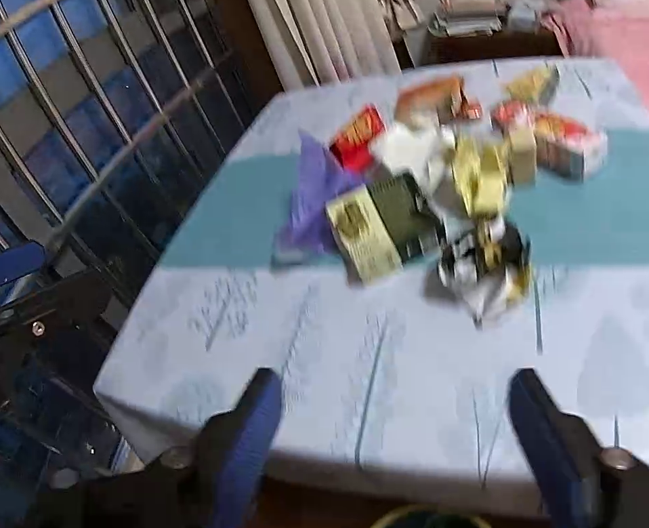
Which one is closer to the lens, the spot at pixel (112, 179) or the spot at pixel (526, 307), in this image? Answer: the spot at pixel (526, 307)
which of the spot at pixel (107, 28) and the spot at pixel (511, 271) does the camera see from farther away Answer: the spot at pixel (107, 28)
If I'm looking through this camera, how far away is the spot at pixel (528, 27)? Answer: 1.089 meters
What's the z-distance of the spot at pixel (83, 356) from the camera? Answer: 0.701 meters
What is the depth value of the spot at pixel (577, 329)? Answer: 0.273 meters
